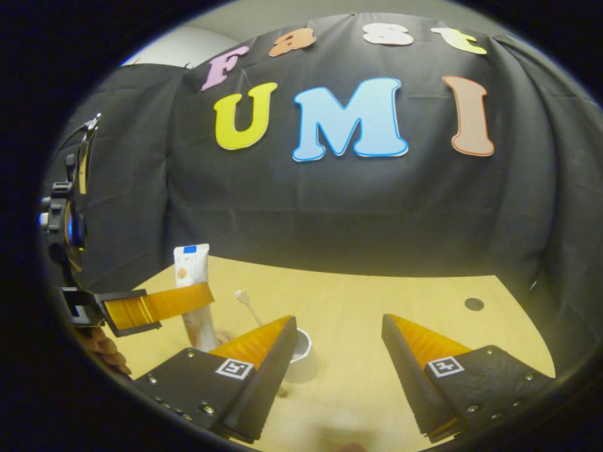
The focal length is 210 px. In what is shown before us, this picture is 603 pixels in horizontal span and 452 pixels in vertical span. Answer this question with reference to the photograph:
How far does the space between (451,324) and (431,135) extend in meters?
0.532

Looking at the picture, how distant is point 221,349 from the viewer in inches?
3.52

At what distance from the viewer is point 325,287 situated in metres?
0.523

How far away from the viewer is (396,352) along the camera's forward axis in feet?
0.294

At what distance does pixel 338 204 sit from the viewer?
590 millimetres

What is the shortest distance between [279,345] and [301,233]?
0.574 meters

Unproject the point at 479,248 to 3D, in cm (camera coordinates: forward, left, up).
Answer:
(43.1, -53.1, -7.5)

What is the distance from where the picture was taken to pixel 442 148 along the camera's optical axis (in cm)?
39.9

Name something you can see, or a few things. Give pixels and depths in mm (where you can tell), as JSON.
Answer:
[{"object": "toothbrush", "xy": [246, 301], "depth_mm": 233}, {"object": "white cup", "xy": [304, 351]}, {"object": "toothpaste tube", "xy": [191, 267]}]

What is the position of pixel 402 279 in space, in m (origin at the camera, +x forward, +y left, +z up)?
(0.502, -0.280, -0.174)

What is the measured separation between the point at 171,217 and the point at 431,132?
121.3 centimetres

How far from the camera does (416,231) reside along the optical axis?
50.7 cm

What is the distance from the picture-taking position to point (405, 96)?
40.4 centimetres

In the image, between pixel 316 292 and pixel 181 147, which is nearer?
pixel 316 292

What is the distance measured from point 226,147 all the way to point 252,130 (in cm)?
14.7

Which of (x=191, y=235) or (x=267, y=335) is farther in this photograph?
(x=191, y=235)

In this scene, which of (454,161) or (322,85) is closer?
(454,161)

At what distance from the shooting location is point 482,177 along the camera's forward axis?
37.2 centimetres
